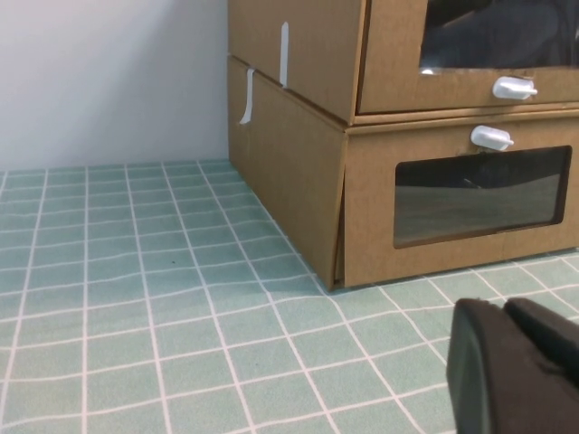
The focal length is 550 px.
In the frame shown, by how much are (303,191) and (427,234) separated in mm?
113

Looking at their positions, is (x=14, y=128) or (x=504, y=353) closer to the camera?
(x=504, y=353)

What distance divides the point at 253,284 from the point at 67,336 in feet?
0.492

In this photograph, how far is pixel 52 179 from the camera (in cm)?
65.8

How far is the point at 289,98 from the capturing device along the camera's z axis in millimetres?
489

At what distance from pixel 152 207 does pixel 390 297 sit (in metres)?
0.283

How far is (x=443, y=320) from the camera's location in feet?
1.410

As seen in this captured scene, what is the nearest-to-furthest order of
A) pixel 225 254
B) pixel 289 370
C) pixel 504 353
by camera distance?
pixel 504 353 < pixel 289 370 < pixel 225 254

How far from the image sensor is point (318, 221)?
0.458m

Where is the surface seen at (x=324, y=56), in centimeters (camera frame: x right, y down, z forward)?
(3.1, -12.8, 41.8)

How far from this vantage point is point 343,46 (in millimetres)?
388

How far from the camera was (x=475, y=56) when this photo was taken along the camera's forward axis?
415 mm

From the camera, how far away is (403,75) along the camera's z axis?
39.1 cm

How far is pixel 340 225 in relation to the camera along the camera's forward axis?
0.427 metres

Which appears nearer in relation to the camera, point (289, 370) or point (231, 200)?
point (289, 370)

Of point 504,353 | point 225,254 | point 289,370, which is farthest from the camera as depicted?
point 225,254

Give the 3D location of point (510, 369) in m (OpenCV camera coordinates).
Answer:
(0.036, 0.023, 0.087)

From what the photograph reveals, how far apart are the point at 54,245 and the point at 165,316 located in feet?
0.532

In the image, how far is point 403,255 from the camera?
462 millimetres

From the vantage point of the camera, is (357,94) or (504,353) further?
(357,94)

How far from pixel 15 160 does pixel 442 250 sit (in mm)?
512

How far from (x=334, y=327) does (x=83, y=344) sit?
0.594 feet

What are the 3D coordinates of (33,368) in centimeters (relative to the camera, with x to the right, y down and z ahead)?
(-16.5, 9.5, 36.5)
